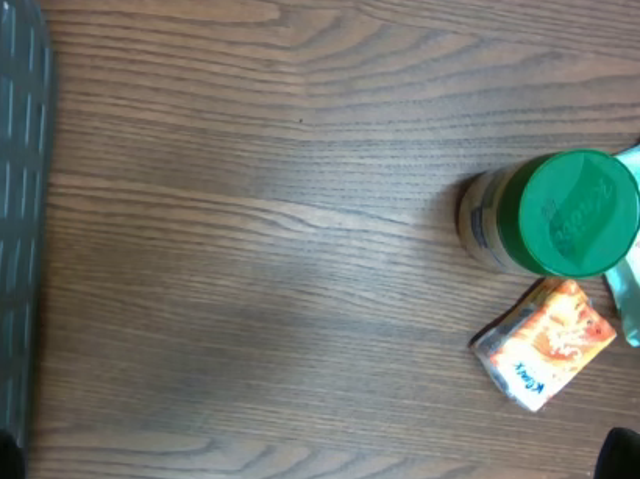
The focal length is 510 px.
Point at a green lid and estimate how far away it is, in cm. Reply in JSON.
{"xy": [568, 206], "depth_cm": 23.9}
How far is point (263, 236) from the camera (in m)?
0.331
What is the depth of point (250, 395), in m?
0.339
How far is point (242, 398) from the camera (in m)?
0.339
